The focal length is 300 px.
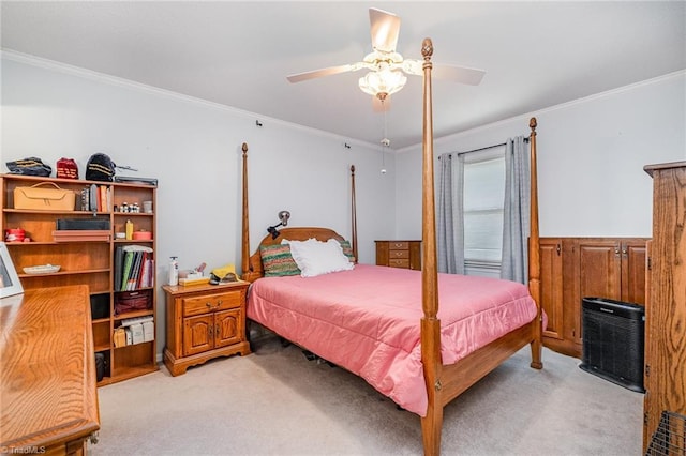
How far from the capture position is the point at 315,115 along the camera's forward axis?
11.4ft

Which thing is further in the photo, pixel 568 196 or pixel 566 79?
pixel 568 196

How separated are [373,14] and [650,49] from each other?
2.26m

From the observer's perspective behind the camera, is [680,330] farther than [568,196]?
No

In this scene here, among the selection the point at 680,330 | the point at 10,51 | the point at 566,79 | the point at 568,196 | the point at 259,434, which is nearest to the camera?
the point at 680,330

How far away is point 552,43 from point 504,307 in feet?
6.23

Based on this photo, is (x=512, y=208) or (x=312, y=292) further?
(x=512, y=208)

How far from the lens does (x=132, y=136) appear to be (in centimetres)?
274

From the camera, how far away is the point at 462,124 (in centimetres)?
380

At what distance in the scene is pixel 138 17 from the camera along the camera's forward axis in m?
1.88

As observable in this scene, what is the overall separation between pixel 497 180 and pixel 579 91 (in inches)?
47.0

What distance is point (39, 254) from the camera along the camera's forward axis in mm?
2305

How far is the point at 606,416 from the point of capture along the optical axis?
1.95 m

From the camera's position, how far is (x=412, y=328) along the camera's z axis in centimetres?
164

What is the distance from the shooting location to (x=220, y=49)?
2207 millimetres

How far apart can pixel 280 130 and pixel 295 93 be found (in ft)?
2.72

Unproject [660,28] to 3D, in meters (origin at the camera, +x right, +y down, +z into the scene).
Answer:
(2.08, -1.31, 1.99)

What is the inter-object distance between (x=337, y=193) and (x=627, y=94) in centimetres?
318

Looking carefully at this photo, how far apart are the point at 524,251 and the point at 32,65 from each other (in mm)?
4781

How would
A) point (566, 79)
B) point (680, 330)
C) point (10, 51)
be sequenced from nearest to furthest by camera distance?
point (680, 330), point (10, 51), point (566, 79)

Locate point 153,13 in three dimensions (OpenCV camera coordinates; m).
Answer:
(-1.15, -1.30, 1.84)

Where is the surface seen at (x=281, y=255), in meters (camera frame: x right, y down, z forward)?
(-0.67, 0.30, 3.32)

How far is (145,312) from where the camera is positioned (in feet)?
8.44
